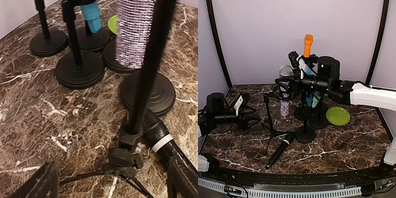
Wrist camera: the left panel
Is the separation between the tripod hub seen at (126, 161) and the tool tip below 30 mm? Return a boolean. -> False
